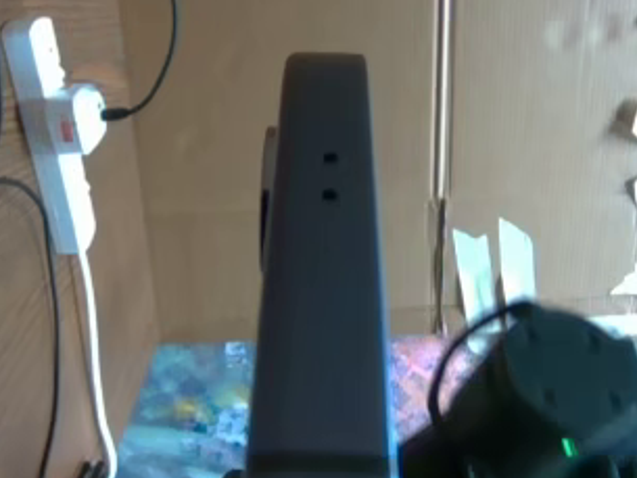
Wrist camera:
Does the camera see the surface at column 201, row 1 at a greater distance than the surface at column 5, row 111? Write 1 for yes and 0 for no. 1
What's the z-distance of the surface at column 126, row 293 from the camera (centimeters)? roughly 85 centimetres
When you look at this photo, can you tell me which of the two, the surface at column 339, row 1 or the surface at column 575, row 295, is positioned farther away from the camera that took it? the surface at column 575, row 295
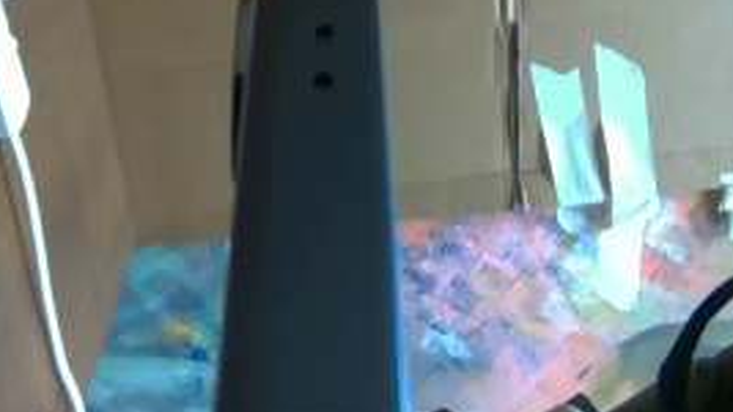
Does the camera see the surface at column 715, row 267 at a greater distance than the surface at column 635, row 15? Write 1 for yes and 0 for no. 1
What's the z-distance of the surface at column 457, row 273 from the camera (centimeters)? roughly 108 centimetres
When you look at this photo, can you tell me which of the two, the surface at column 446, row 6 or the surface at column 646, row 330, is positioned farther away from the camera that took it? the surface at column 646, row 330
